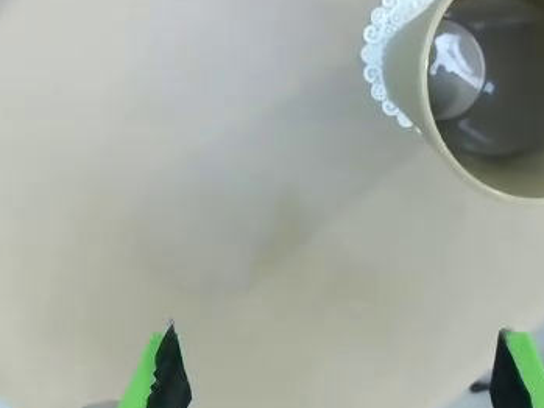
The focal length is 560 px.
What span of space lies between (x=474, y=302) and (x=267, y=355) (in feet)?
0.479

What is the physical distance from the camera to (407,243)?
13.91 inches

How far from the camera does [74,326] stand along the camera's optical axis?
38.1cm

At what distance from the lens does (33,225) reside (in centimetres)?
36.3

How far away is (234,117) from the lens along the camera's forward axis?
338 mm

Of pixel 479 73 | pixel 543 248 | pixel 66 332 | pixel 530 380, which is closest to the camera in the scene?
pixel 530 380

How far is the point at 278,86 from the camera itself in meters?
0.332

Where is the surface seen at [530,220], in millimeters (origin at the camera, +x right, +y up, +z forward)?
(170, -12, 346)

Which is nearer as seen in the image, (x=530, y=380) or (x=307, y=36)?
(x=530, y=380)

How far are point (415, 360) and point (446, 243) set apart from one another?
0.289 feet

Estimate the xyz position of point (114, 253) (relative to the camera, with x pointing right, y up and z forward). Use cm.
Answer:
(-10.5, -3.3, 36.5)

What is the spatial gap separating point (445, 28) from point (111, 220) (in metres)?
0.242

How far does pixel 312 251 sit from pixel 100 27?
194 millimetres

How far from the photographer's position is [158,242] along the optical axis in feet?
1.185

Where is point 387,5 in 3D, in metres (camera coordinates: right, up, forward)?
(0.067, 0.118, 0.316)

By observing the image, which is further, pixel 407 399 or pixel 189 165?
pixel 407 399

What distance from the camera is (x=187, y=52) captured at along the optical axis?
1.080 ft

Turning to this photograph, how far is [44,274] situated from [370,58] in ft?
0.855

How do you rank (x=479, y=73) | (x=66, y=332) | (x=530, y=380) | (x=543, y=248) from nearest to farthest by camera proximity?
(x=530, y=380) < (x=479, y=73) < (x=543, y=248) < (x=66, y=332)

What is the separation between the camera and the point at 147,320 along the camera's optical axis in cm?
37.6

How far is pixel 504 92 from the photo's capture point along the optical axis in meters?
0.308

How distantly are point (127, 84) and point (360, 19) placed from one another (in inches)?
5.80

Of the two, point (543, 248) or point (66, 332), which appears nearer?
point (543, 248)
